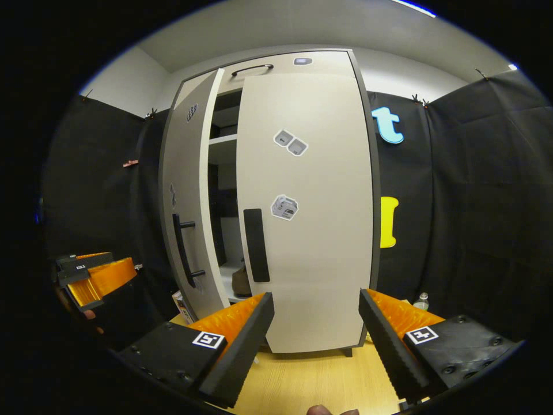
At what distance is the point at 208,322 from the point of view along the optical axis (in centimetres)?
9.0

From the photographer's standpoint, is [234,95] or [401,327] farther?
[234,95]

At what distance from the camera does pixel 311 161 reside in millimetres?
333

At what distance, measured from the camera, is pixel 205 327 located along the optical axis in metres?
0.08

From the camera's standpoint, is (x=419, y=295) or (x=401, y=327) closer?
(x=401, y=327)

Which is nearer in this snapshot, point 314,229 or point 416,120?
point 314,229

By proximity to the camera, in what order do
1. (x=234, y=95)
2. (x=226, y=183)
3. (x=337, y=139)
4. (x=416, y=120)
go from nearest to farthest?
1. (x=337, y=139)
2. (x=234, y=95)
3. (x=226, y=183)
4. (x=416, y=120)

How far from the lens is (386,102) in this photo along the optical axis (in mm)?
867

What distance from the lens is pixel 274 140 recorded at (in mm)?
334

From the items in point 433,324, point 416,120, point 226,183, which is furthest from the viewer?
point 416,120

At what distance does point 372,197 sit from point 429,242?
39.59 inches

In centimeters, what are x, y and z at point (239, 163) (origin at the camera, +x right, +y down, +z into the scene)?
(-7.2, -9.3, 33.9)

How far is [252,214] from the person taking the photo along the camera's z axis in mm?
338

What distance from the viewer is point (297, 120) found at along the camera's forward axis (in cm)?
32.9

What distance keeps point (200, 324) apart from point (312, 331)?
411 millimetres

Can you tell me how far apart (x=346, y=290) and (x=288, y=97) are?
1.606 ft

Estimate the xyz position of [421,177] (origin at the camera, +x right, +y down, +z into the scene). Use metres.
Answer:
(0.873, -0.223, 0.857)

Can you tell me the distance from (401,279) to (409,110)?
1.32m

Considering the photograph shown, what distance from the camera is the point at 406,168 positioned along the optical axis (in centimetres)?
87.2

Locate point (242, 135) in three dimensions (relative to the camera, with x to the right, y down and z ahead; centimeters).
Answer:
(-7.2, -15.8, 33.5)

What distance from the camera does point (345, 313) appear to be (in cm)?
35.3

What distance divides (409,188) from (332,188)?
0.87 meters

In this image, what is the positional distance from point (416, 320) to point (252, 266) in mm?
314
